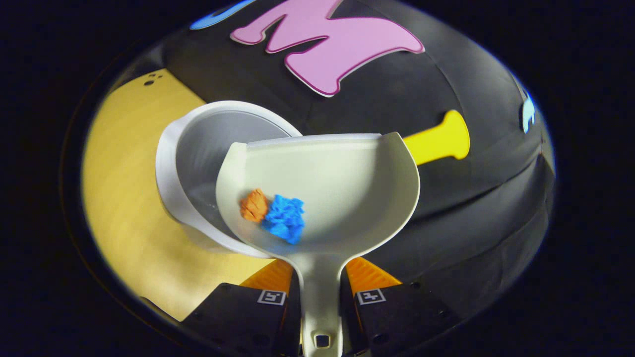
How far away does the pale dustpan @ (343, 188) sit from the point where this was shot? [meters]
around 0.165 meters
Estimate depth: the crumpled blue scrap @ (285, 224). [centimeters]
around 14.6 centimeters
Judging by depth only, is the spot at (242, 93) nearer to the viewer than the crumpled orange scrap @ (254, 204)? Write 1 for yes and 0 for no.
0
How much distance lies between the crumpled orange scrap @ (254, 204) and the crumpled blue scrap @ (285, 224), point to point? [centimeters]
around 3.9 centimeters
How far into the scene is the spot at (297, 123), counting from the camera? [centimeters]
around 35.8 centimeters
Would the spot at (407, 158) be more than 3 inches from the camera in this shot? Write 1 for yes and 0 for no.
1
